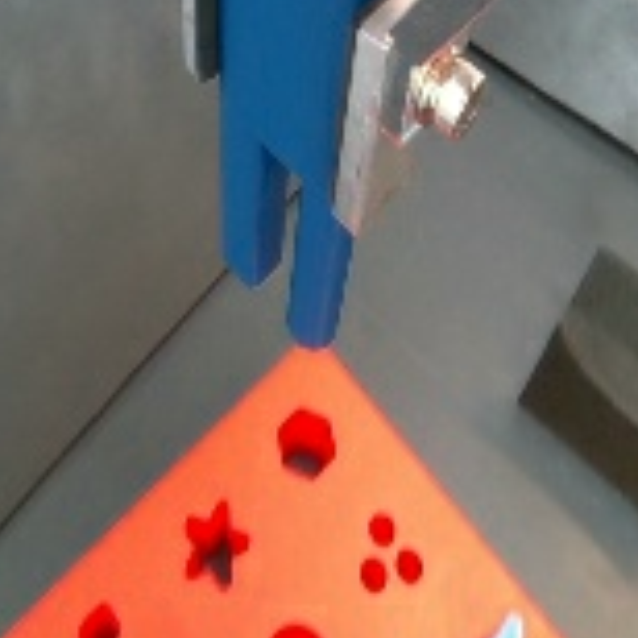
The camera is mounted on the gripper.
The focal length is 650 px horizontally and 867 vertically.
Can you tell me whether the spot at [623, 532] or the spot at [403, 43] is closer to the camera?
Looks like the spot at [403, 43].

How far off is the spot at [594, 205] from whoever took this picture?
About 563 mm.

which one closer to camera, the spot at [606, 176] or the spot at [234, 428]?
Pretty sure it's the spot at [234, 428].

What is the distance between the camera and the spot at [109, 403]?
449 mm from the camera.

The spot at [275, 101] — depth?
Its depth is about 137 mm.

